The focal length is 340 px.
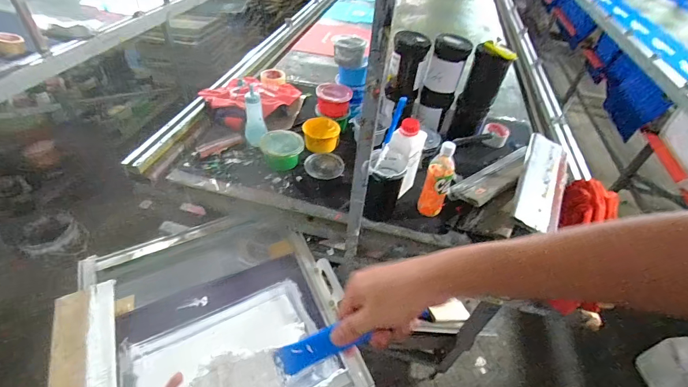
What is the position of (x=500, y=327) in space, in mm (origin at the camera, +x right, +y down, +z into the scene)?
(639, 547, 1388)

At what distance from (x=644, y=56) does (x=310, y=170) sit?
1.963m

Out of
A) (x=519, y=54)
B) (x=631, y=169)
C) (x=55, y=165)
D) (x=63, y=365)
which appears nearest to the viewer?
(x=63, y=365)

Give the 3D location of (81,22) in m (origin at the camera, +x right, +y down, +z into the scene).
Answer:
(-1.011, -0.658, 1.309)

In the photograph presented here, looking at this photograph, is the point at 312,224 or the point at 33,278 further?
the point at 33,278

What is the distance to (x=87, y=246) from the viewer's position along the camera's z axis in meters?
1.446

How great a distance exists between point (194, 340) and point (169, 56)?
75.37 inches

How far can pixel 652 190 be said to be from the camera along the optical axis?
187.0 centimetres

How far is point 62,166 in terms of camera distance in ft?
5.004

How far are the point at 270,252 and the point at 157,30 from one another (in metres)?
1.713

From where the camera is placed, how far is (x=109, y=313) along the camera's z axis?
714 millimetres

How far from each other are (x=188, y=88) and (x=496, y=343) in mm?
2167

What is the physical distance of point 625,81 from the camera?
75.72 inches

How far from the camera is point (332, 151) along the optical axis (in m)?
1.021

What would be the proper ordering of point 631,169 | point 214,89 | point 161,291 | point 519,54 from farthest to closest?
point 631,169 > point 519,54 > point 214,89 > point 161,291

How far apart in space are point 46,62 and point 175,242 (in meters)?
0.900

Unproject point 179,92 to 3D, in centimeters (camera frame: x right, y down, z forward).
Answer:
(-103.9, -63.7, 215.4)

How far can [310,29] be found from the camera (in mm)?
1735

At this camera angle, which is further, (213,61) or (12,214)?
(213,61)

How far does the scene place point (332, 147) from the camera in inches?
39.97

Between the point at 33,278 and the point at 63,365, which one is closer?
the point at 63,365

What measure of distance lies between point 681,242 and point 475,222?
0.546m

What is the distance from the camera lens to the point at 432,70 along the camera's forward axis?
98.8 cm
